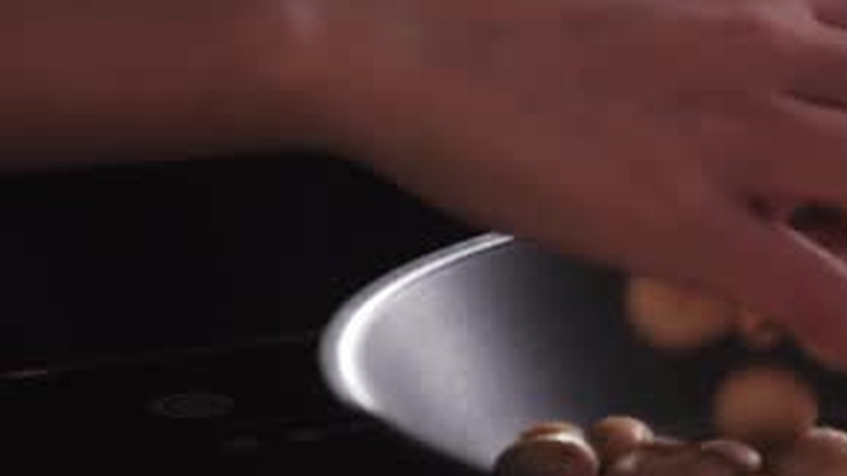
Depth of pixel [132, 305] from the viewer? No need to be exact.

around 1074 mm

Depth of the mushroom @ [676, 474] from the viewer? No need to be exact.

around 760 mm

Depth of pixel [42, 436] from the viewer? No need to be exact.

around 805 mm

Depth of pixel [112, 316] from the viewer? No need to be exact.

around 1072 mm

Depth of pixel [565, 56] from the viewer? No need to be exact.

around 658 mm

What is the direct line distance between the mushroom @ [676, 474] and pixel [132, 305]? No need to be exact.

around 365 mm

